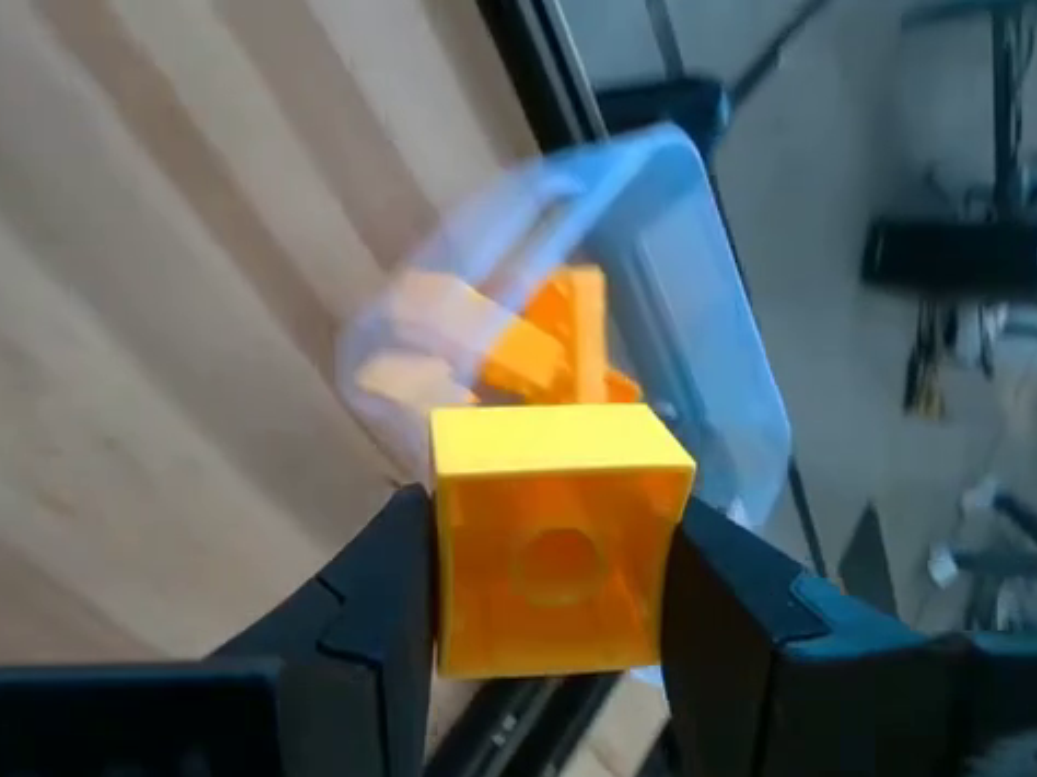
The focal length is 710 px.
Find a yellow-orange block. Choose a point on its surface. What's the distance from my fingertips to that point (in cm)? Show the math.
Where the fingertips would meet: at (536, 519), depth ≈ 10.9 cm
Yellow-orange block: at (554, 469), depth ≈ 8.8 cm
Forward = object depth - fingertip depth = 8.8 - 10.9 = -2.1 cm
Right of the fingertips ≈ 0.0 cm
Down from the fingertips ≈ -1.0 cm
Straight-line distance = √(forward² + right² + down²) = √((-2.1)² + 0.0² + (-1.0)²) = 2.3 cm
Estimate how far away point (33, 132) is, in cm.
18.4
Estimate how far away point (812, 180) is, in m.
2.045
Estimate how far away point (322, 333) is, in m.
0.254
